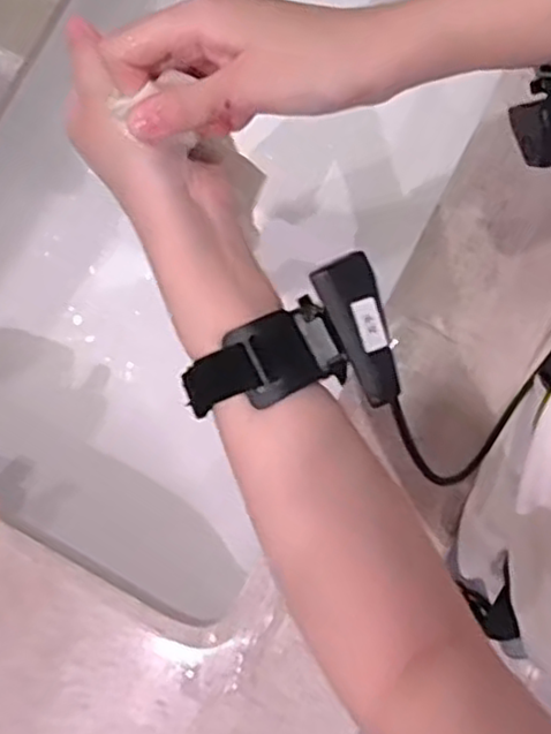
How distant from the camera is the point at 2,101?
56.5 centimetres

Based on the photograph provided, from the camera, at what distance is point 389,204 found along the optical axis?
0.638 m

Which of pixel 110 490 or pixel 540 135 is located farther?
pixel 110 490

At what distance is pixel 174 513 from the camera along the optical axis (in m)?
0.648

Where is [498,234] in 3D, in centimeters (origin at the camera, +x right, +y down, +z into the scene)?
(15.0, -9.0, 50.6)

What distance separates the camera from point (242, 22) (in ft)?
0.990

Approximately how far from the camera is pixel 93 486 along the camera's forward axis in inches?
24.97

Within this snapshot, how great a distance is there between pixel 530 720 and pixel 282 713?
253 mm

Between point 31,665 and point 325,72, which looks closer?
point 325,72

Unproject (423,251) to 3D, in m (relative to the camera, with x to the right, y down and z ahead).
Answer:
(0.100, -0.079, 0.511)

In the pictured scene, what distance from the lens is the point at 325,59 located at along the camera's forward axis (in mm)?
296

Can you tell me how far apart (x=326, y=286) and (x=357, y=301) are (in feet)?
0.052

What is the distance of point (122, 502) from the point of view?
24.91 inches

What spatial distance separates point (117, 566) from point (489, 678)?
336 mm

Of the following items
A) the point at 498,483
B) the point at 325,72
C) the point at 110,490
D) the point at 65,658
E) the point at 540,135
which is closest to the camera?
the point at 325,72

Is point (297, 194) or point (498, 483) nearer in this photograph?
point (498, 483)

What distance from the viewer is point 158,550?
0.609 metres

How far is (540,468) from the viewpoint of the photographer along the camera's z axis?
0.409 m

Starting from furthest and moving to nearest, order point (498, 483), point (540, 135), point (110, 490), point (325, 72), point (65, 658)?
1. point (110, 490)
2. point (65, 658)
3. point (498, 483)
4. point (540, 135)
5. point (325, 72)

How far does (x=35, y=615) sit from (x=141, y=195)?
0.314 m

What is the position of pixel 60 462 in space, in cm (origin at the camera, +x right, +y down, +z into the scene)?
(-16.7, 7.1, 64.1)

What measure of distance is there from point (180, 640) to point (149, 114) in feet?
1.112

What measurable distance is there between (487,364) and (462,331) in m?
0.026
